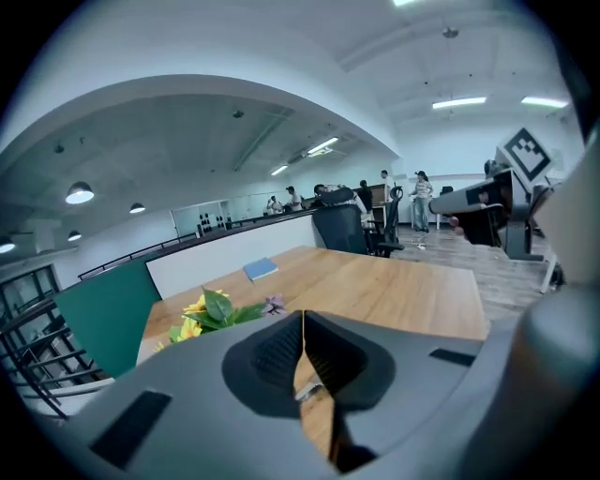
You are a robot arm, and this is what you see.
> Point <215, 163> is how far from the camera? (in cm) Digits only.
439.9
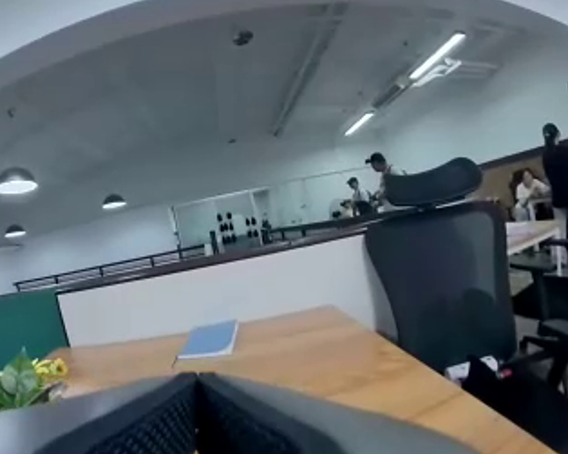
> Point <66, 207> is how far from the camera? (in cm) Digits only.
425.7
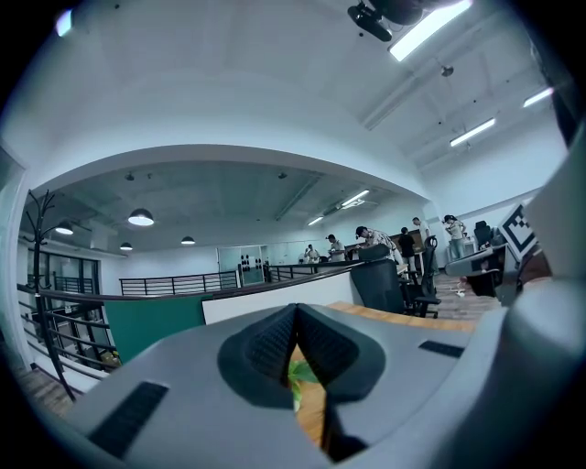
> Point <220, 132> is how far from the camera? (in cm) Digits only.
97.0
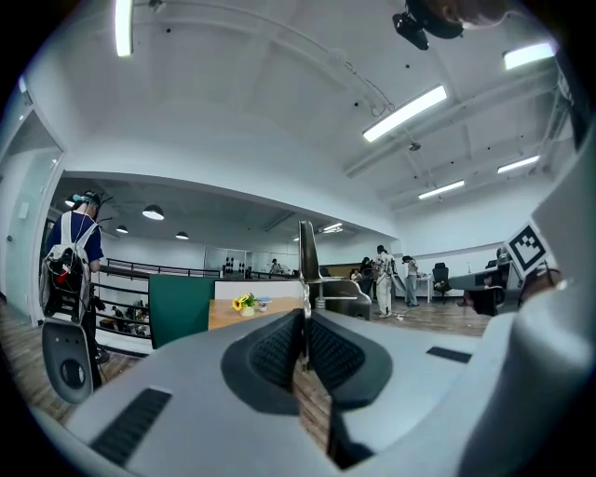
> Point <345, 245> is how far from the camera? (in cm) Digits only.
586.9
